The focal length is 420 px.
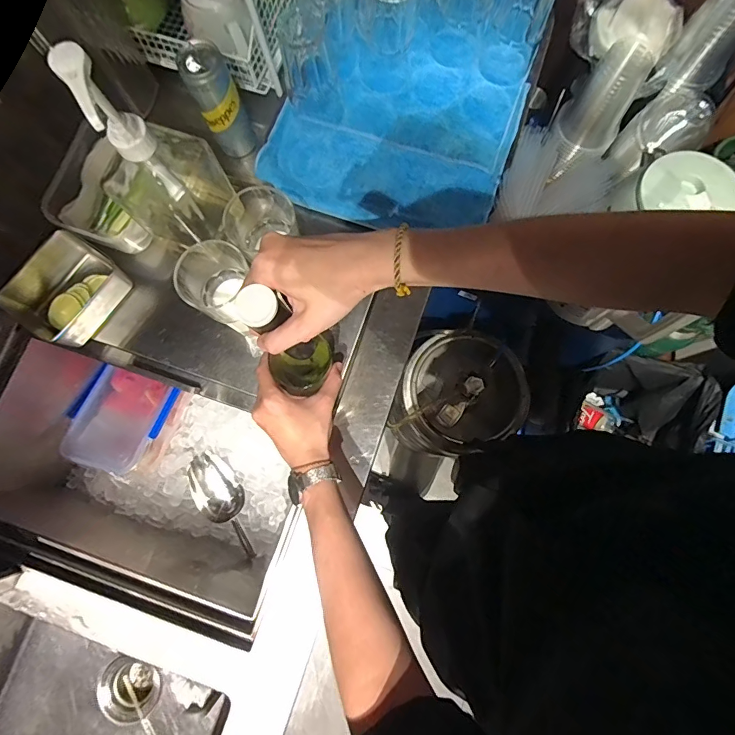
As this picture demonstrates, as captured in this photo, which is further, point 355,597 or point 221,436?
point 221,436

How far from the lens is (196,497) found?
0.774 meters

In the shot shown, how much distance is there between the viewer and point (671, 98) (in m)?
0.586

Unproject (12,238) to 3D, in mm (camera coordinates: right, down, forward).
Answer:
(-516, -187, 613)

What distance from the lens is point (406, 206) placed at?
2.023 feet

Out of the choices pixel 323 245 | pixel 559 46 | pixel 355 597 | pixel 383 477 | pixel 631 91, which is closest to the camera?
pixel 323 245

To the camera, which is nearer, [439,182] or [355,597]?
[355,597]

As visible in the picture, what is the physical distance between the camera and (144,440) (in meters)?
0.717

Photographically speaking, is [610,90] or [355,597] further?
[610,90]

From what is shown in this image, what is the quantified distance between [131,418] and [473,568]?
2.285 ft

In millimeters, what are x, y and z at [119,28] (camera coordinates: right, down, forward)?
(-347, -475, 590)

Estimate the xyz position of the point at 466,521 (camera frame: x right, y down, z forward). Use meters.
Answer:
(0.091, 0.141, 0.387)

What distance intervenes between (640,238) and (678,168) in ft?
1.243

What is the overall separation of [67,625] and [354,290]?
572 millimetres

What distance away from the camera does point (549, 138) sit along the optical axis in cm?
60.0

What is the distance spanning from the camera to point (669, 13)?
586 millimetres

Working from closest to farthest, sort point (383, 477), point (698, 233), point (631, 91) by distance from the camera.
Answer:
point (698, 233) < point (631, 91) < point (383, 477)

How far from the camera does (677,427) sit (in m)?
0.974

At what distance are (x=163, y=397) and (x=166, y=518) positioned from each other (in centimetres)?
22.5

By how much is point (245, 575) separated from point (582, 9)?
42.11 inches

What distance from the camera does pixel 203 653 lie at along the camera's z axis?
0.514m

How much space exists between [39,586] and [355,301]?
0.565 m

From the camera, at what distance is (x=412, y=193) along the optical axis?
623 mm
